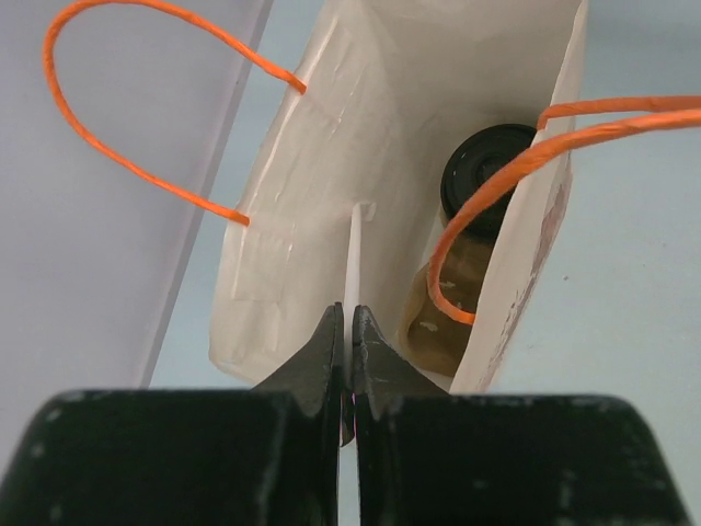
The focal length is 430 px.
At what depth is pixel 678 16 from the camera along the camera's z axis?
368 mm

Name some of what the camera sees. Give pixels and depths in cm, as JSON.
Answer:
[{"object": "open paper bag", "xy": [290, 208], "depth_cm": 23.6}]

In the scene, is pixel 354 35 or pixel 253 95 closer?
pixel 354 35

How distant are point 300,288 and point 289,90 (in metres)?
0.114

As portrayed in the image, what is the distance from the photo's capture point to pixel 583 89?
1.289ft

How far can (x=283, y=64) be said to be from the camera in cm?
54.9

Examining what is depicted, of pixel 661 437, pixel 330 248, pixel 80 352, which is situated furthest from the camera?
pixel 80 352

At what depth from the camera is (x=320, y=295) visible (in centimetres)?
28.4

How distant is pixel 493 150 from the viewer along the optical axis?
308mm

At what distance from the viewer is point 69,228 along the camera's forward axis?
47.9cm

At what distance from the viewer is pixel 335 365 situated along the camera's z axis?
9.3 cm

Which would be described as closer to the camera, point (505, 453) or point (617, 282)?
point (505, 453)

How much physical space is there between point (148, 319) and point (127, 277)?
0.249ft

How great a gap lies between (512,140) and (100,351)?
1.821 feet

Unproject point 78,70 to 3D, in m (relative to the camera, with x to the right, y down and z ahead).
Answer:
(-0.286, -0.202, 0.438)

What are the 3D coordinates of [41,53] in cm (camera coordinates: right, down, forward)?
(-30.1, -20.5, 40.7)

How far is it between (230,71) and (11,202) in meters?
0.317

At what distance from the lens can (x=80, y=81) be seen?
17.44 inches
